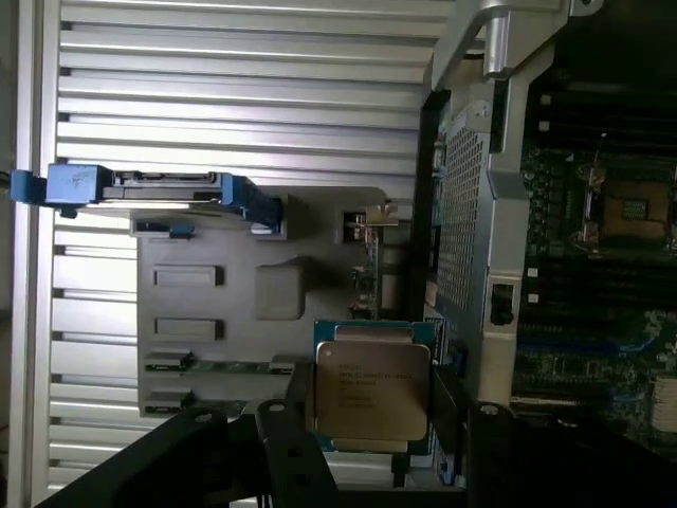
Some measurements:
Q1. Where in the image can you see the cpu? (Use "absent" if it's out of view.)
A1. (370, 386)

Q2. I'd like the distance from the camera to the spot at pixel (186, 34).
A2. 14.3 inches

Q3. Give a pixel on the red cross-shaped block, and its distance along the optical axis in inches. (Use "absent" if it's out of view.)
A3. absent

